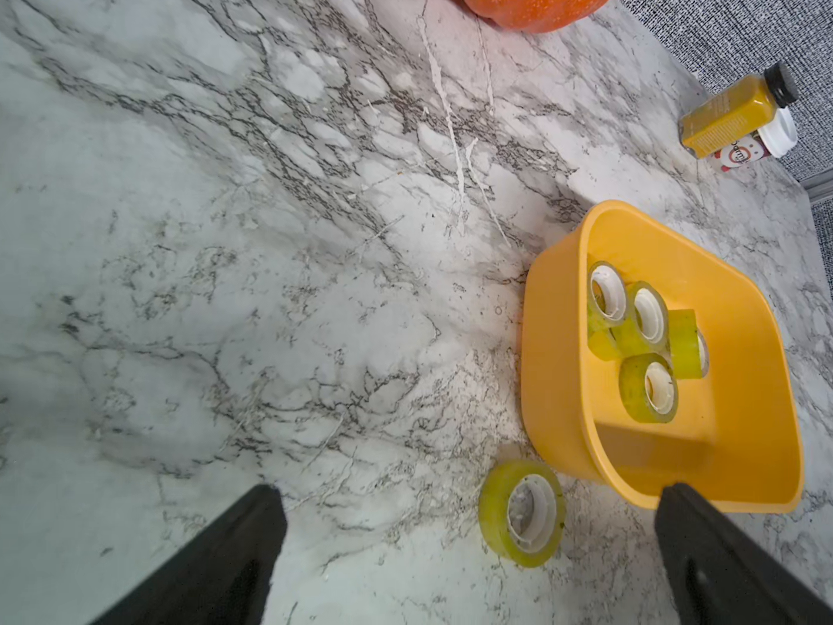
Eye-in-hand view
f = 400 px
How far into the scene is the roll near <519, 498>, counting from the camera?
1) 0.467 metres 2) 0.981 metres 3) 0.222 metres
3
Is the gripper to the left of the roll near <519, 498> in the image?
1) Yes 2) No
1
